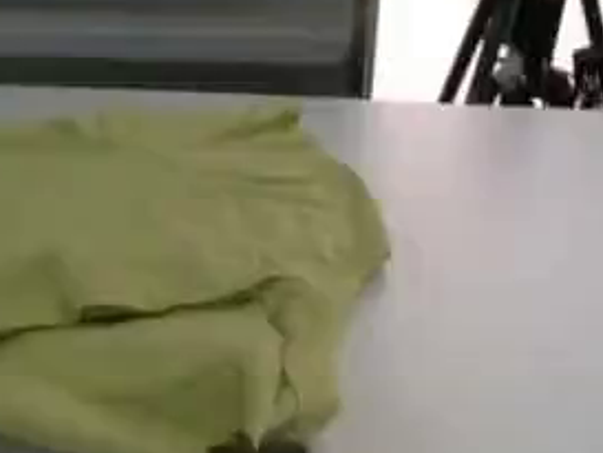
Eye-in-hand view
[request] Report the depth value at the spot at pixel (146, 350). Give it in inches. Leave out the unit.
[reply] 11.3
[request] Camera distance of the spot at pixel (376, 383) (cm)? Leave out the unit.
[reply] 28.2
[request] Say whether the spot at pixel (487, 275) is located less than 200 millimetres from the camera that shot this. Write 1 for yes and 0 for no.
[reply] 0
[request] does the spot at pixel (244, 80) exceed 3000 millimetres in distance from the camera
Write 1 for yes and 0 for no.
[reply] 0
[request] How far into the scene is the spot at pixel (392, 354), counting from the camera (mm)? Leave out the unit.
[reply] 299
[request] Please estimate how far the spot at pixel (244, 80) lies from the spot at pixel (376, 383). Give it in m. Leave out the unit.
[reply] 1.204
